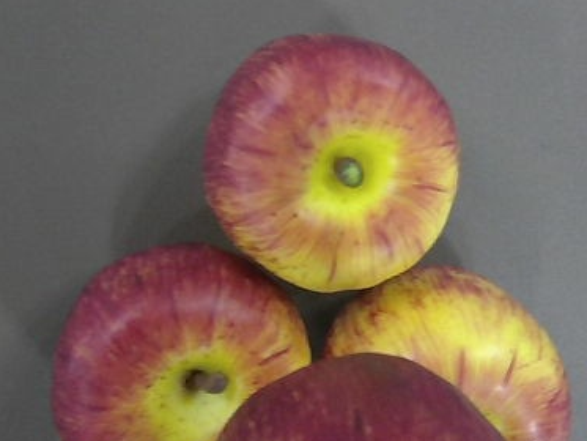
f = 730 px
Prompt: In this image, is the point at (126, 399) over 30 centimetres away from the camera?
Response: No

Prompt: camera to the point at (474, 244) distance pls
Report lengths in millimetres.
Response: 253 millimetres

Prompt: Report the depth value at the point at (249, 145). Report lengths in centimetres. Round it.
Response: 18 centimetres

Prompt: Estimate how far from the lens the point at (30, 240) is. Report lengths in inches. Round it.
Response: 9 inches

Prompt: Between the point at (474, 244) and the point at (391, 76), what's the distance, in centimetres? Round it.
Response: 9 centimetres

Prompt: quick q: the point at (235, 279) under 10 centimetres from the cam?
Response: No

